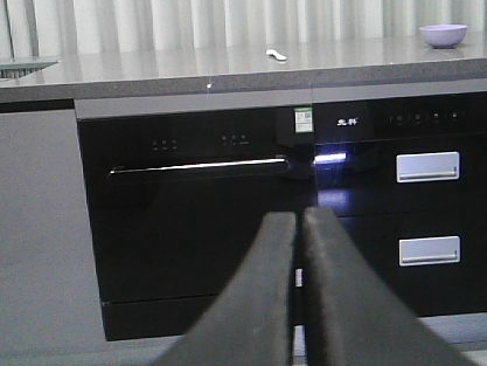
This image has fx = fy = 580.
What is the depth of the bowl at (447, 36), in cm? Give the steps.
True size: about 10.7 cm
Opposite edges: (423, 36), (463, 36)
Size in pixels = 463 - 423 = 40 px
Distance from the camera = focal length * true size / size in pixels = 580 * 10.7 / 40 = 155.2 cm
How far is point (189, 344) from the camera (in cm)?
7.3
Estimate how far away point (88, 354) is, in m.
1.57
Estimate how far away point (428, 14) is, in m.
2.07
